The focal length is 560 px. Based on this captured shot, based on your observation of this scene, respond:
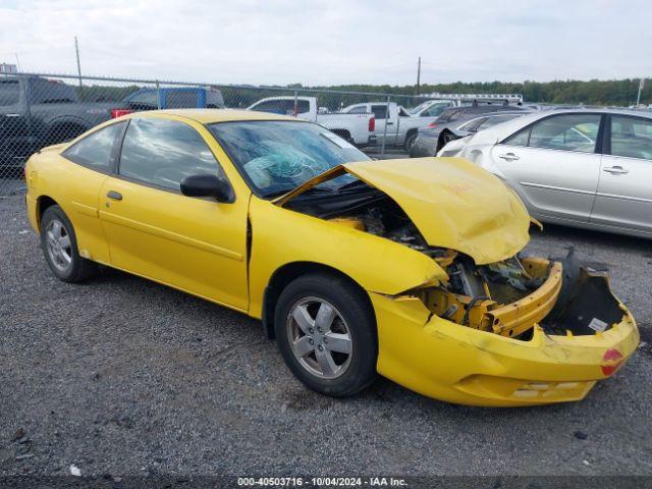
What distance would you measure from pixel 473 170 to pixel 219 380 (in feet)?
6.92

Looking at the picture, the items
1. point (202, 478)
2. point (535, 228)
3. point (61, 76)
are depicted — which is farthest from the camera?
point (61, 76)

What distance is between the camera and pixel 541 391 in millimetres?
2680

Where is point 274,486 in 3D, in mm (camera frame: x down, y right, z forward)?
(1038, -221, 2400)

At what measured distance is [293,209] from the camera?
3.25m

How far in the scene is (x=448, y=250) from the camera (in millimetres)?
2969

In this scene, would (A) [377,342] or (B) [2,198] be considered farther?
(B) [2,198]

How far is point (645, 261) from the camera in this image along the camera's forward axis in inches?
222

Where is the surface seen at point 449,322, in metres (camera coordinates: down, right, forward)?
(0.37, 0.58, 2.62)

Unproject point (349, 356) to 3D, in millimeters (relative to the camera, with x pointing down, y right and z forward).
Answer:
(577, 124, 2895)

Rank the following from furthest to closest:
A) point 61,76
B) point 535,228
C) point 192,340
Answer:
1. point 61,76
2. point 535,228
3. point 192,340

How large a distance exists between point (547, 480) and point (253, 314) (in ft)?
5.88

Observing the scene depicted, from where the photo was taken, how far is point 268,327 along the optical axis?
129 inches

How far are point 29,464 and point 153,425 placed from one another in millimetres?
556

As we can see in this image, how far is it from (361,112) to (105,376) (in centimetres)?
1361

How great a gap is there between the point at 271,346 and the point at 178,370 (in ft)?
2.00

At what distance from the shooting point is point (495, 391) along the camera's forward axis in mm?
2621

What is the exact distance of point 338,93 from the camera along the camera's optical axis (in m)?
12.9

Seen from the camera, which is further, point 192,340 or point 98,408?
point 192,340

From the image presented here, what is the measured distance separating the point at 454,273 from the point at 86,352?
7.61ft

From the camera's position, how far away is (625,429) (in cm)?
282

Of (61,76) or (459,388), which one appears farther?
(61,76)

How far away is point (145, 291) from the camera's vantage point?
179 inches
